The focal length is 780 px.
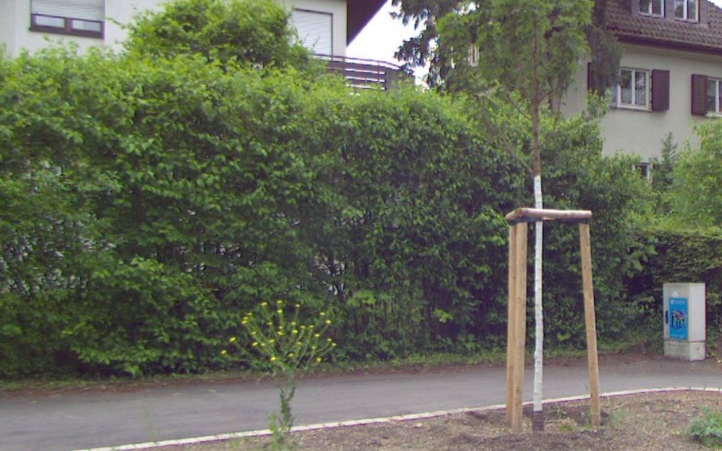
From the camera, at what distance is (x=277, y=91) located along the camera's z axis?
995 cm

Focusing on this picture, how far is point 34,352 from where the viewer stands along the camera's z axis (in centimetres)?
921

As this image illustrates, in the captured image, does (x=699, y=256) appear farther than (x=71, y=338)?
Yes

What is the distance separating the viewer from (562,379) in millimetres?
9229

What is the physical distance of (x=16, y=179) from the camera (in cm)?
1006

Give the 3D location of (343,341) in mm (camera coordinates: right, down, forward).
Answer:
(-213, 1514, 10591)

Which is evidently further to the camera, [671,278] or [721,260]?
[671,278]

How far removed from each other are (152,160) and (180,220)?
0.74m

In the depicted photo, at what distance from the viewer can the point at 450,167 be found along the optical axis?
36.2 feet

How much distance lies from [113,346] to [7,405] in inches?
63.2

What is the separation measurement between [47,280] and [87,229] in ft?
2.63

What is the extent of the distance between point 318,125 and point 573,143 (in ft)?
15.9

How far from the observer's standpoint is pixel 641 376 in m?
9.36

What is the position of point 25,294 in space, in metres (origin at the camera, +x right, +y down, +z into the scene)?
(-4.00, 0.82, 9.99)

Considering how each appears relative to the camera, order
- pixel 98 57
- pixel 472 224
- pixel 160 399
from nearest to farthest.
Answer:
pixel 160 399 < pixel 98 57 < pixel 472 224

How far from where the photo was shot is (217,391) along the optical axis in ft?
27.2

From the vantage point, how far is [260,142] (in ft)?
32.0

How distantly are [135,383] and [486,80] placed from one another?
5028 millimetres

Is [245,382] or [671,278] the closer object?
[245,382]

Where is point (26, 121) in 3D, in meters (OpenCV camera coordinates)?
(-3.49, -1.04, 8.85)

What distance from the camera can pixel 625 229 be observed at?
1253 centimetres

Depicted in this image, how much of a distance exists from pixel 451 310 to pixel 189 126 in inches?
174

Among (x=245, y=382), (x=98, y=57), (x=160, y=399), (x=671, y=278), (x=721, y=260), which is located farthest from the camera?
(x=671, y=278)
